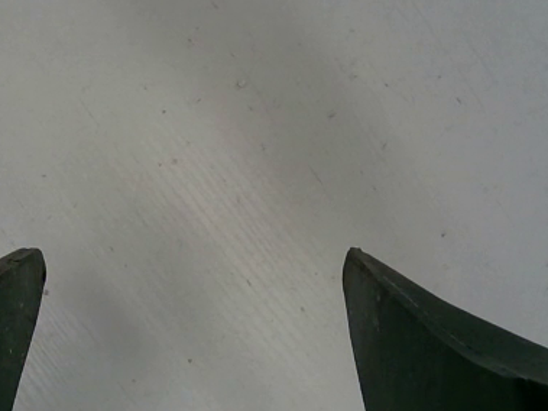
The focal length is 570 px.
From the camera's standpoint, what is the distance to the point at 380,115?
0.288 m

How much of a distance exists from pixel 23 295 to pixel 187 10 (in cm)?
17.8

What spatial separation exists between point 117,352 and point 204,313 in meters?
0.043

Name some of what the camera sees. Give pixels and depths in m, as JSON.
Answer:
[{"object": "table", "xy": [216, 20], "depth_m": 0.270}]

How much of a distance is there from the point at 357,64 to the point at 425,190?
0.071m

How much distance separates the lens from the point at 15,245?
0.797ft

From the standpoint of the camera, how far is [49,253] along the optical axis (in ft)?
0.809

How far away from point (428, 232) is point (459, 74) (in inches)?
3.25

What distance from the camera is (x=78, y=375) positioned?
247 millimetres

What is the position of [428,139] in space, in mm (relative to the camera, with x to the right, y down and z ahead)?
(77, -33, 294)

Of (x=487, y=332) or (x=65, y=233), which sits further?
(x=65, y=233)

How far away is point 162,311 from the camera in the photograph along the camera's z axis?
25.8cm

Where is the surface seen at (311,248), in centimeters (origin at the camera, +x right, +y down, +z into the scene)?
(1.7, 2.0, 27.6)

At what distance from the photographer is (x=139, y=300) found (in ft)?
0.838

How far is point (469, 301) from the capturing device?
29.5 centimetres

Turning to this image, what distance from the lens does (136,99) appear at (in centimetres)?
25.9

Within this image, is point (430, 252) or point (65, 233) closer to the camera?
point (65, 233)

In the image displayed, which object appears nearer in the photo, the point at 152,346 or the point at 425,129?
the point at 152,346
